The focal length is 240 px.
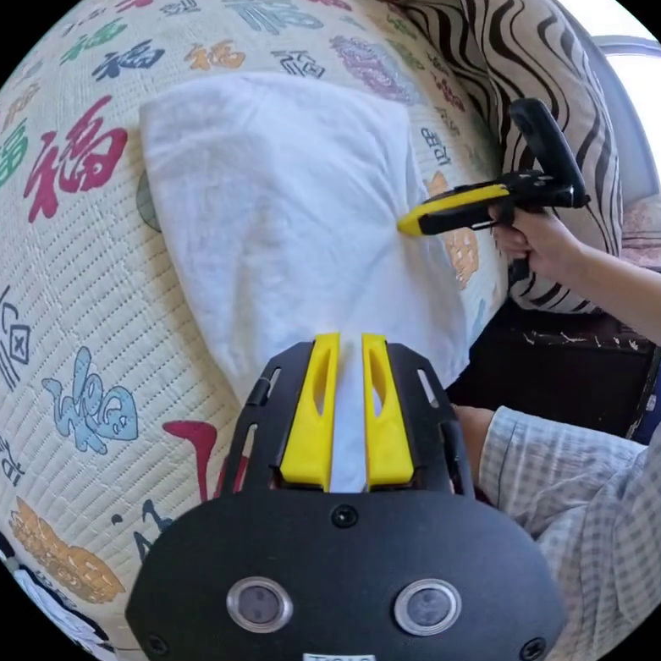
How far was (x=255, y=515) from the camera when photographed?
0.046m

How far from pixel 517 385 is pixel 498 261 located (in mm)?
348

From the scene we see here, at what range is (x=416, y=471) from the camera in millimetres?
59

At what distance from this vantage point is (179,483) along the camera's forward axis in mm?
154

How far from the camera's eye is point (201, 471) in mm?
164

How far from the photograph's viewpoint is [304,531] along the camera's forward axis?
0.043 meters

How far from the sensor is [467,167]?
0.346 metres

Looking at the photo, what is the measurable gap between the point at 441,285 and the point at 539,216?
14.7 centimetres

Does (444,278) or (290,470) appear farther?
(444,278)

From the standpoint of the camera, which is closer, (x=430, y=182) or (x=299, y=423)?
(x=299, y=423)

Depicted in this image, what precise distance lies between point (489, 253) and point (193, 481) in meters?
0.537

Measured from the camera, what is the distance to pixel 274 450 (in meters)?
0.068

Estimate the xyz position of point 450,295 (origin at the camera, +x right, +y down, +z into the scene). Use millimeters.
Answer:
(161, -47, 291)

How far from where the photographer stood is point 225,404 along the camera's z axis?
179 mm

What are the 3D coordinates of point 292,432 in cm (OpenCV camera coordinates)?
(-1.3, 3.3, 7.4)

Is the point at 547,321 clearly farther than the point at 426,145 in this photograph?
Yes

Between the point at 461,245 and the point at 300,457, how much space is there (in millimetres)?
367

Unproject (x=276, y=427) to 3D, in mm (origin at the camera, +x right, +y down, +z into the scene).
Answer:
(-19, 32, 75)

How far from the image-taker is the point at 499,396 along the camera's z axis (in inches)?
21.18

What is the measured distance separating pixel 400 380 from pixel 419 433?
0.082 ft

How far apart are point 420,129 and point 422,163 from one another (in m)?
0.082

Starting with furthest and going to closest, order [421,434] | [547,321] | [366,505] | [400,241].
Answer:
[547,321] → [400,241] → [421,434] → [366,505]

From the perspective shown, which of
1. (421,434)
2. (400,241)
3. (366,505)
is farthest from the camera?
(400,241)
